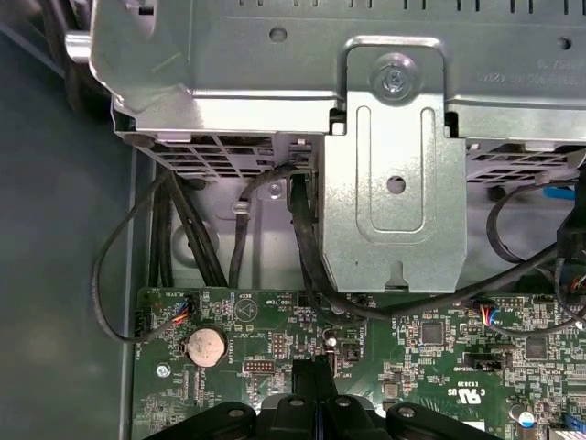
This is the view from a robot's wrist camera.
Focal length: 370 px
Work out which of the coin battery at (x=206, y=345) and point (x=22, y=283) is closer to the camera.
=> point (x=22, y=283)
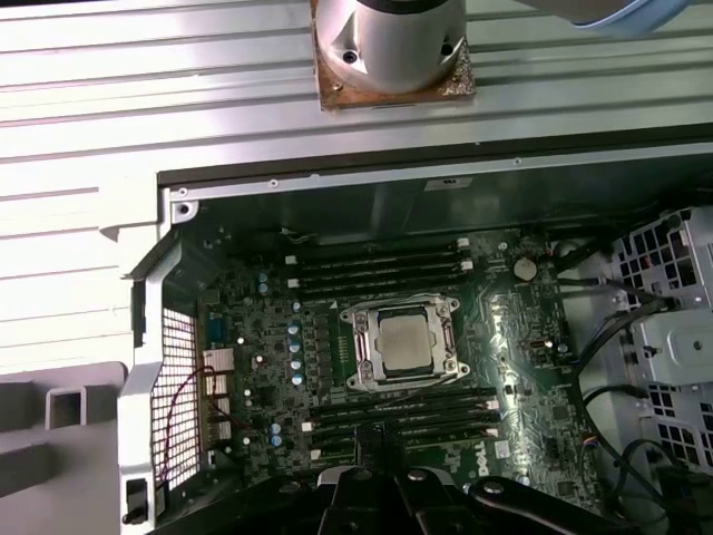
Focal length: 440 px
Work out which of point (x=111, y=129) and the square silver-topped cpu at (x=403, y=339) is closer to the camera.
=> the square silver-topped cpu at (x=403, y=339)
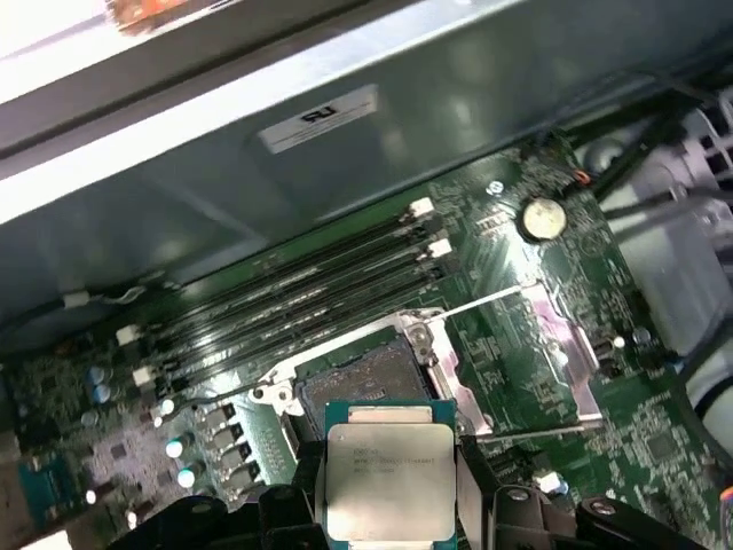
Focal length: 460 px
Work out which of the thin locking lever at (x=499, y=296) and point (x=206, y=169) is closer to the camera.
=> point (x=206, y=169)
